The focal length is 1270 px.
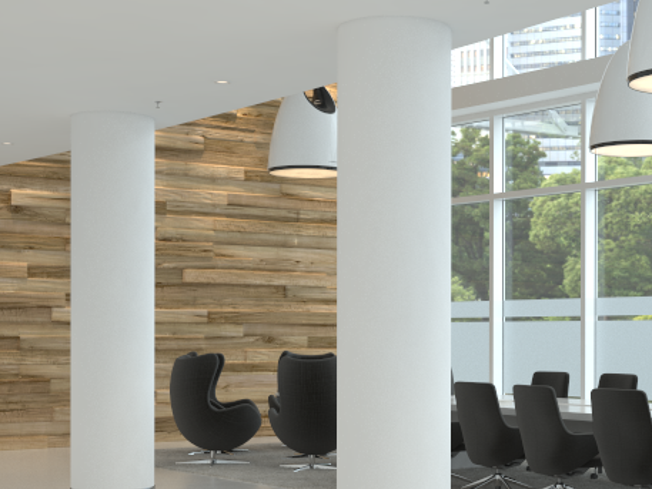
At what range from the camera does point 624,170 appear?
1500 cm

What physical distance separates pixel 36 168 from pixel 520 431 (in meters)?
7.95

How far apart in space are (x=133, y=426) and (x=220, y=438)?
269cm

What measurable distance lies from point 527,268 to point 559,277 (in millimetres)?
581

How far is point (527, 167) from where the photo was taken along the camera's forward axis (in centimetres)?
1630

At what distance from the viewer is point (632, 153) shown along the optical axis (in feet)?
39.5

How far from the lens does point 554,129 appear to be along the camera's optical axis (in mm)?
15956

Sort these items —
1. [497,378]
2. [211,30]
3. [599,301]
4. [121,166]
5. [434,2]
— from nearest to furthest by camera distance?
[434,2] → [211,30] → [121,166] → [599,301] → [497,378]

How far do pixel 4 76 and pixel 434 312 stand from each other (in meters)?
3.71

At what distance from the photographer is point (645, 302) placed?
14.6m

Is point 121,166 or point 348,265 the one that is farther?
point 121,166

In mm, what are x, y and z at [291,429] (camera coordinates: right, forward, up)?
(-331, 12231, -1797)

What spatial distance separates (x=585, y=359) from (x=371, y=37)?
29.1 feet

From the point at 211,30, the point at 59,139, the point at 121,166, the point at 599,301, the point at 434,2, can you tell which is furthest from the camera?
the point at 599,301

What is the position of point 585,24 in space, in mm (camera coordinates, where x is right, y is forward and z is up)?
(3162, 15415, 2669)

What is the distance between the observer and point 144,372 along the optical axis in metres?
10.3

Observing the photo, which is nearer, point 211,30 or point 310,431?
point 211,30

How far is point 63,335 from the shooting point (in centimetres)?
1531

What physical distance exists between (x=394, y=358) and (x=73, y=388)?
4106 mm

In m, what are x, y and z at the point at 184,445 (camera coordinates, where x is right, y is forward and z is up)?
(-1.70, 15.35, -2.43)

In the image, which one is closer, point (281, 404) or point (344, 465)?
point (344, 465)

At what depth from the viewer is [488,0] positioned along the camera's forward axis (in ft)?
22.1

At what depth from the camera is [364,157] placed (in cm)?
709
